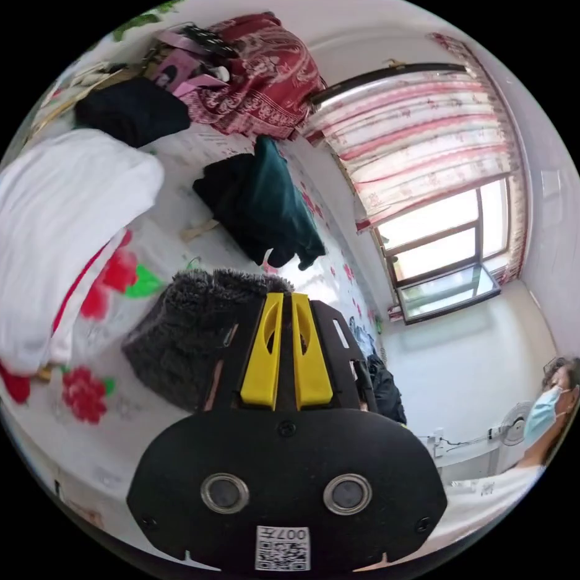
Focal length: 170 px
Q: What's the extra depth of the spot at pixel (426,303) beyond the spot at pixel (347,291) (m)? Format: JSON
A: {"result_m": 0.67}
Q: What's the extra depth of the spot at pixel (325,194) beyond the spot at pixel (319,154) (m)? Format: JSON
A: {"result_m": 0.29}
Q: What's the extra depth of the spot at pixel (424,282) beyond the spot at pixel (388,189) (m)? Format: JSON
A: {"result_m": 0.89}
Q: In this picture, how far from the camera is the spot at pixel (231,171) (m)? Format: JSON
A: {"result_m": 0.43}
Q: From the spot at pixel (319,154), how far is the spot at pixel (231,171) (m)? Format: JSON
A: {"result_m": 1.61}
